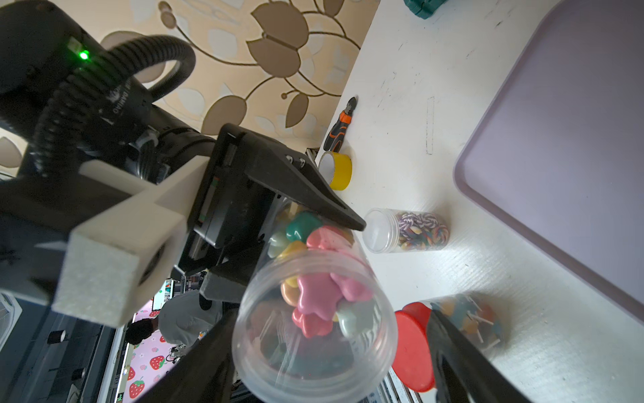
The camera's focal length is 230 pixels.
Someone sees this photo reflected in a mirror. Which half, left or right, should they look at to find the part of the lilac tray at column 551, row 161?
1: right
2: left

2

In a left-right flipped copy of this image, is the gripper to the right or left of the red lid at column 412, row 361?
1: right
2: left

1

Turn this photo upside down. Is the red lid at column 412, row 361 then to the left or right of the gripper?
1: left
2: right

1

